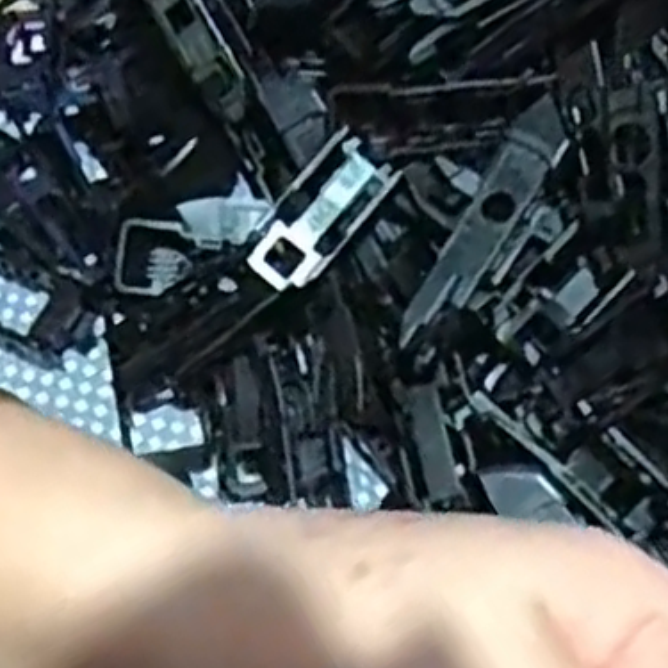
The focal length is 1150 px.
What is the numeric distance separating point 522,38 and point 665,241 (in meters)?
0.07

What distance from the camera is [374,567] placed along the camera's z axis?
0.17m

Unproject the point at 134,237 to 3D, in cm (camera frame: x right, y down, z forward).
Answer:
(-5.1, -2.4, 29.0)

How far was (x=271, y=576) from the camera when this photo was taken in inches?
6.75

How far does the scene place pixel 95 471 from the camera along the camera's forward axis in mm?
201

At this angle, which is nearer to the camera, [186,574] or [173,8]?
[186,574]

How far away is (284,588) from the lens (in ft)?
0.56

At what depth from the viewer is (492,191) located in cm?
25.6

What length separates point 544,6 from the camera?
0.921ft

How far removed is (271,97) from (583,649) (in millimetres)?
166

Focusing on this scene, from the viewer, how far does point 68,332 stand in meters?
0.29

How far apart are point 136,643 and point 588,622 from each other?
0.232 feet

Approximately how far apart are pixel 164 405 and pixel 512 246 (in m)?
0.10

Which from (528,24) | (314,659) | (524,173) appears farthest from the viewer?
(528,24)

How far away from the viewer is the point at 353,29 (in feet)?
1.00

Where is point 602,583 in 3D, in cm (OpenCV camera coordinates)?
(4.3, 4.0, 18.4)

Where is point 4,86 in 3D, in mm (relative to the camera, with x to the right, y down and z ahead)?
(-97, -73, 337)

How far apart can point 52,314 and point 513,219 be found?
4.71 inches

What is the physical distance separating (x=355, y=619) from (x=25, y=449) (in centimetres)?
7.4

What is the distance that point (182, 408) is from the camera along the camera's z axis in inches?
11.47

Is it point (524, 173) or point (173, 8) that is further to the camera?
point (173, 8)

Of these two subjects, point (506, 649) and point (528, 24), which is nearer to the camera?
point (506, 649)

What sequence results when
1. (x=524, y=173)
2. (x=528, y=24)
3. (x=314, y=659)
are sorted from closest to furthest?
(x=314, y=659), (x=524, y=173), (x=528, y=24)
